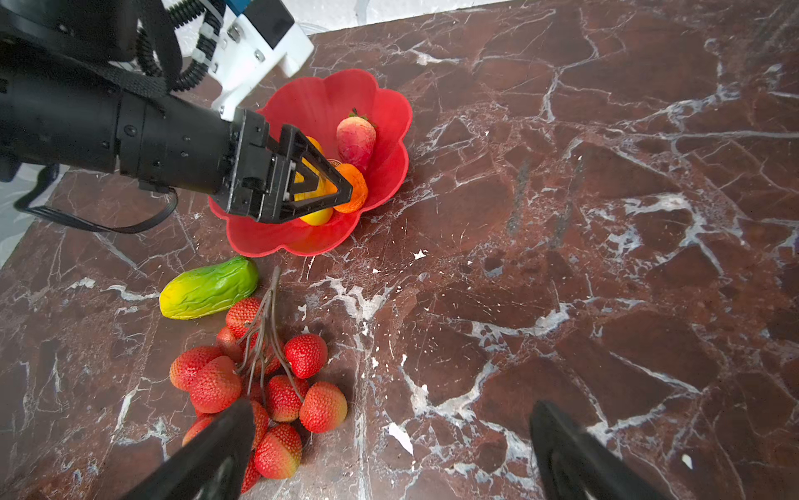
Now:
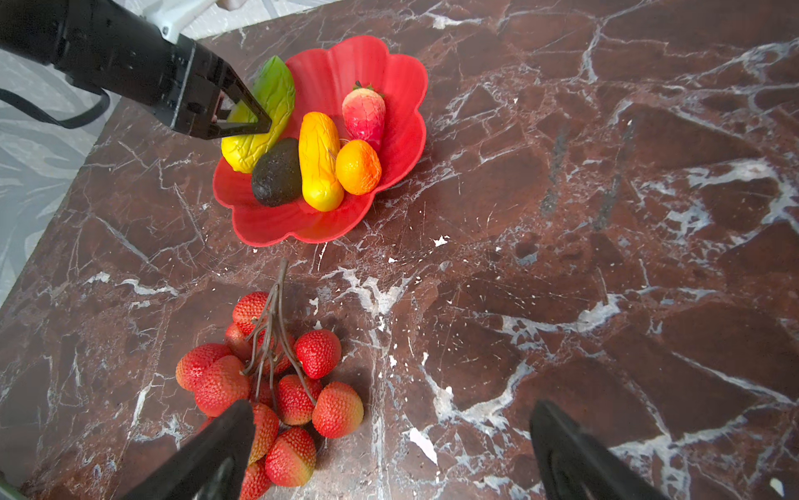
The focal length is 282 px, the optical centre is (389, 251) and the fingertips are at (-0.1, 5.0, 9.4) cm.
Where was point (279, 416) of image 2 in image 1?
[268, 413]
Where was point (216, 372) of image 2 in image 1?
[211, 370]
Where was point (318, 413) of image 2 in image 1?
[306, 409]
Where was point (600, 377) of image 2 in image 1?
[552, 374]
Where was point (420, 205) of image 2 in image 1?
[402, 222]
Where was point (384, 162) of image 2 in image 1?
[370, 184]
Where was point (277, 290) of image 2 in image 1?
[270, 296]
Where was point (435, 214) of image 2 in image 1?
[416, 230]
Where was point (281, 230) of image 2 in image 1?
[274, 242]
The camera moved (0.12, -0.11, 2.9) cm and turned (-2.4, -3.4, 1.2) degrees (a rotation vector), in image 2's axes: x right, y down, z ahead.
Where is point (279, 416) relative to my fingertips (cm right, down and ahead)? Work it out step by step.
Same point in image 1: (268, 413)
Lens distortion: small
With the camera's turn undone = (268, 413) rotated by (2.4, 3.4, -1.2) degrees = (293, 396)
Disparity in y = 396 - 416 = -20 px
Pixels from centre = 396 - 251 = 145 px
Depth = (focal length × move down - pixels from centre × move ahead) / disparity = (282 × (-0.11) - 145 × 2.9) / (-20) = (-31.02 - 420.5) / (-20) = -451.52 / (-20) = 22.6 cm
Right of the camera ≈ -8.8 cm
Down from the camera ≈ 12.4 cm
From the fingertips = (right, down, depth) - fingertips = (-8.8, 12.4, 22.6) - (-0.1, 5.0, 9.4) = (-8.7, 7.4, 13.2) cm
Is that point where the fingertips would close? no
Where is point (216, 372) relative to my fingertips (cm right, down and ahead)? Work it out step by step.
Same point in image 1: (211, 370)
Lens distortion: small
With the camera's turn undone = (211, 370) rotated by (2.4, 3.4, -1.2) degrees = (238, 356)
Disparity in x = 238 - 216 = 22 px
Pixels from centre = 238 - 389 = -151 px
Depth = (focal length × move right - pixels from centre × move ahead) / disparity = (282 × 0.12 - (-151) × 2.9) / 22 = (33.84 - (-437.9)) / 22 = 471.74 / 22 = 21.4 cm
Right of the camera ≈ -13.1 cm
Down from the camera ≈ 8.6 cm
From the fingertips = (right, down, depth) - fingertips = (-13.1, 8.6, 21.4) - (-0.1, 5.0, 9.4) = (-13.0, 3.6, 12.0) cm
Is that point where the fingertips would close? no
